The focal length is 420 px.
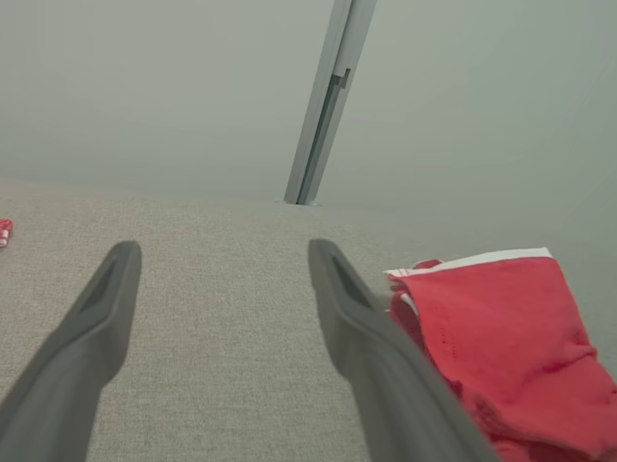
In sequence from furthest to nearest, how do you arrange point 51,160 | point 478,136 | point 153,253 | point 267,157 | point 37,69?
point 478,136
point 267,157
point 51,160
point 37,69
point 153,253

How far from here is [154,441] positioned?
21.2cm

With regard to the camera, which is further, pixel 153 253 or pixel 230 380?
pixel 153 253

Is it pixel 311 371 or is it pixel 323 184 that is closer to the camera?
pixel 311 371

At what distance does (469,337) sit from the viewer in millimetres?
269

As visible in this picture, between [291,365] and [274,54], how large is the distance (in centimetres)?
51.6

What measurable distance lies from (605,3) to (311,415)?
0.890 metres

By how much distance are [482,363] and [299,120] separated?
0.541 m

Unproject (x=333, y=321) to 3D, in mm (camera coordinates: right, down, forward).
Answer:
(5, 18, 88)

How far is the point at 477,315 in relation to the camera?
0.940 feet

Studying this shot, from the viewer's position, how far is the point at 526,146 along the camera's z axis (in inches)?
35.31

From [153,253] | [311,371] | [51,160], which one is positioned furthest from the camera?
[51,160]

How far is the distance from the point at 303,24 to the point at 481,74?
342 mm

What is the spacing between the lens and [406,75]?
74.8 cm

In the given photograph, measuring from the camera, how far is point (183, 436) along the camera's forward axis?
0.721ft

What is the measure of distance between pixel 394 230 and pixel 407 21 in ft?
1.264

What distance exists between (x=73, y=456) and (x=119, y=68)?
0.635 m

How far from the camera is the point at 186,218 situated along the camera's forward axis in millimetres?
421

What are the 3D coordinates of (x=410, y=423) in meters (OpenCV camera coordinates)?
(0.014, 0.028, 0.067)

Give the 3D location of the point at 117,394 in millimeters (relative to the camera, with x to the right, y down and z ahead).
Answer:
(-103, 90, 227)

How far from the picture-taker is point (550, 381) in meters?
0.275

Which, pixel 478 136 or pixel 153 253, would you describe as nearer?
pixel 153 253

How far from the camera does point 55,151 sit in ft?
2.014
